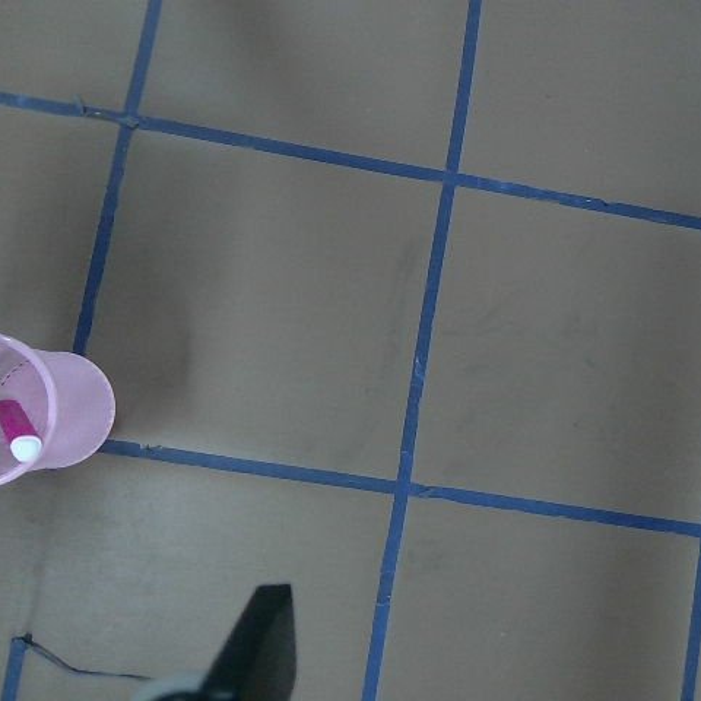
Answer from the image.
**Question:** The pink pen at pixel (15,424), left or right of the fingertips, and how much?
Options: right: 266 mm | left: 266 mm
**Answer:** left: 266 mm

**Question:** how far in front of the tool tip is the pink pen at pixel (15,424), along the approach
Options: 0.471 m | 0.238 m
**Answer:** 0.238 m

